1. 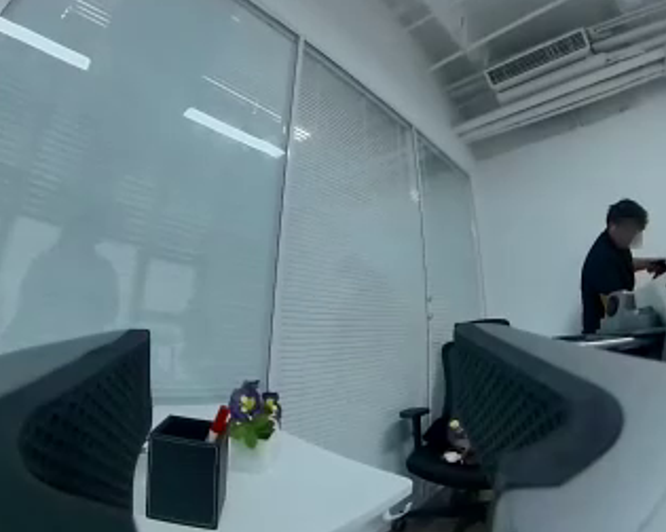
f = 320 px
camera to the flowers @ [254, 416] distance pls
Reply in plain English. Somewhere near 0.50 m.
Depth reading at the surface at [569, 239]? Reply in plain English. I'd say 2.45 m.
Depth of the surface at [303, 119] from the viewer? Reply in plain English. Estimated at 1.26 m.
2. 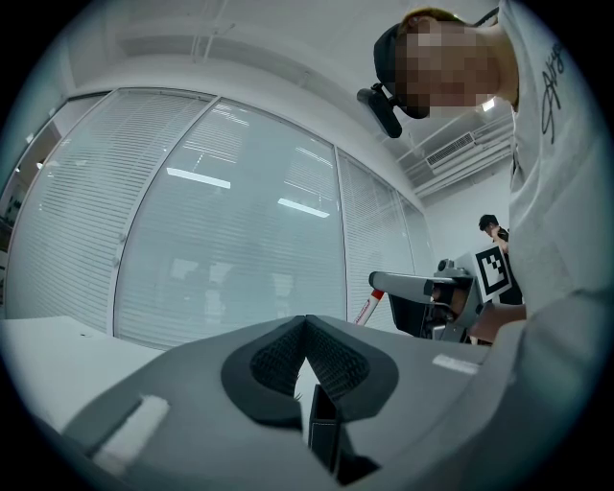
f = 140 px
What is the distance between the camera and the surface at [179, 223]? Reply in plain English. Depth: 0.47 m.
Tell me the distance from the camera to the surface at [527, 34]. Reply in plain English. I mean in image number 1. It's roughly 2.16 m from the lens.
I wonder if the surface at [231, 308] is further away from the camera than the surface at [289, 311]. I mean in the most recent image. no
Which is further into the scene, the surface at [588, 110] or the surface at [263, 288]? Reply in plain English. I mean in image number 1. The surface at [588, 110], it's more distant.
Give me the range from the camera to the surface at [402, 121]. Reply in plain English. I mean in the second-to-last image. The depth is 1.97 m.
